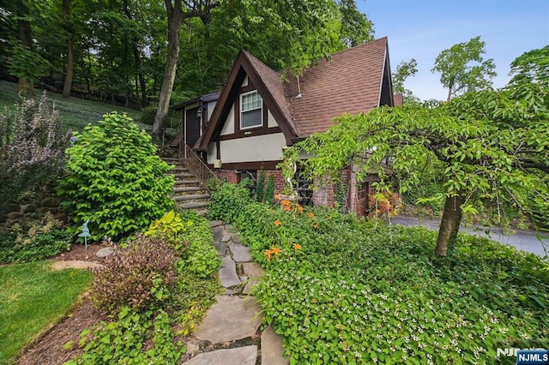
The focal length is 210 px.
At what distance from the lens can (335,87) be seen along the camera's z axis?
23.4 feet

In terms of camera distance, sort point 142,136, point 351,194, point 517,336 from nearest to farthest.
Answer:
point 517,336, point 142,136, point 351,194

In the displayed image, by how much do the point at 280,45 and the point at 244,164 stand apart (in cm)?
552

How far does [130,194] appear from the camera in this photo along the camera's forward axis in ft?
13.6

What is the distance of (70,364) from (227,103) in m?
7.61

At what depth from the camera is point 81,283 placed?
2.90 meters

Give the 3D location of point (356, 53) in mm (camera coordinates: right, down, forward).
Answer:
(3087, -4865, 7785)

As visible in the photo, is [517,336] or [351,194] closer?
[517,336]

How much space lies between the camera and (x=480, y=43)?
61.6ft

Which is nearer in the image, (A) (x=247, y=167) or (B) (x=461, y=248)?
(B) (x=461, y=248)

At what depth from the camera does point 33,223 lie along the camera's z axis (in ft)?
12.0

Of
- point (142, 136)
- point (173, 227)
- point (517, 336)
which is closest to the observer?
point (517, 336)

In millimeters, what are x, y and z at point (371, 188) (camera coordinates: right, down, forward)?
(4035, 267, 8562)

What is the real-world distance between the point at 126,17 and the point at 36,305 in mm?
17387

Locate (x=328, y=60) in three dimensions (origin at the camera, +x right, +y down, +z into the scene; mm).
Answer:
(2104, -4798, 8109)

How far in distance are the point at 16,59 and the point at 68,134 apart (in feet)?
20.9

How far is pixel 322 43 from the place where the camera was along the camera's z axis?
25.2 ft

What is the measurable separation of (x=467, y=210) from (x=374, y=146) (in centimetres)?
110

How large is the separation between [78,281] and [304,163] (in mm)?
3648

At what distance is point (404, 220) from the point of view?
879 centimetres

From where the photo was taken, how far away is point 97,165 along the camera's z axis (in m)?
4.01

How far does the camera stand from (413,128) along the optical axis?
94.0 inches

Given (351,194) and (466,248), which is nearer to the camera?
(466,248)
